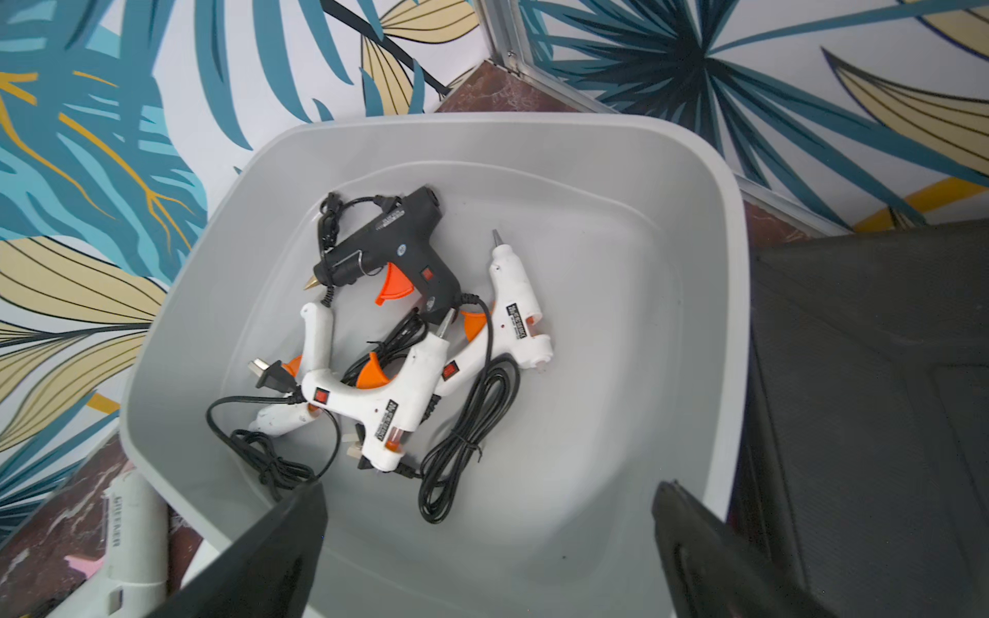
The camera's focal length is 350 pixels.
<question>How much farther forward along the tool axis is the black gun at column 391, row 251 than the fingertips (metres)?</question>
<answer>About 0.259 metres along the axis.</answer>
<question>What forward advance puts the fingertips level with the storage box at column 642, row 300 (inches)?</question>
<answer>Approx. 7.2 inches.</answer>
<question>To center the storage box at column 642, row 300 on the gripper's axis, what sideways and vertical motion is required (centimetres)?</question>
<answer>The gripper should go 12.0 centimetres right and 3.1 centimetres down.</answer>
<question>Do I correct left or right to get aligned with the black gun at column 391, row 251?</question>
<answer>My answer: left.</answer>
